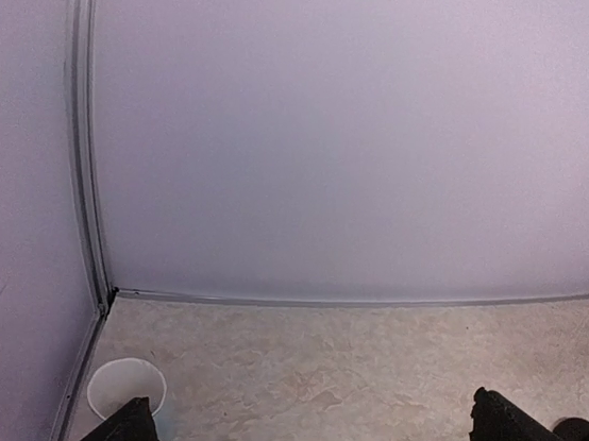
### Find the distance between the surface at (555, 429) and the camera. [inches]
15.9

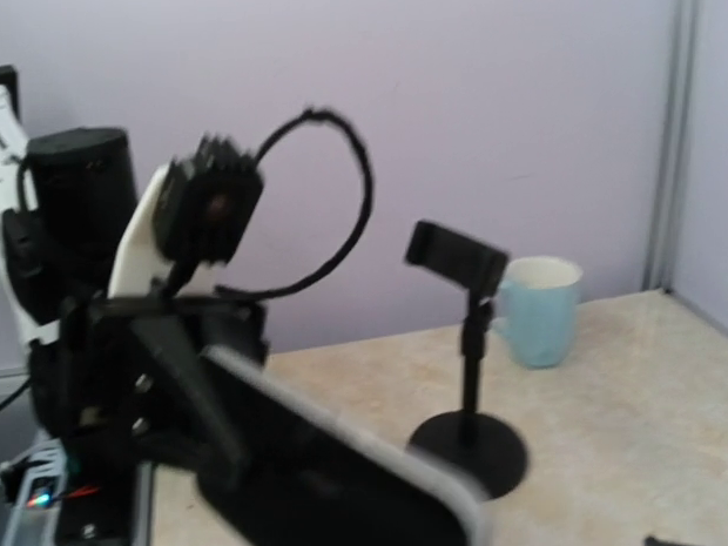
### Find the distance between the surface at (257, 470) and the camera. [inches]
8.0

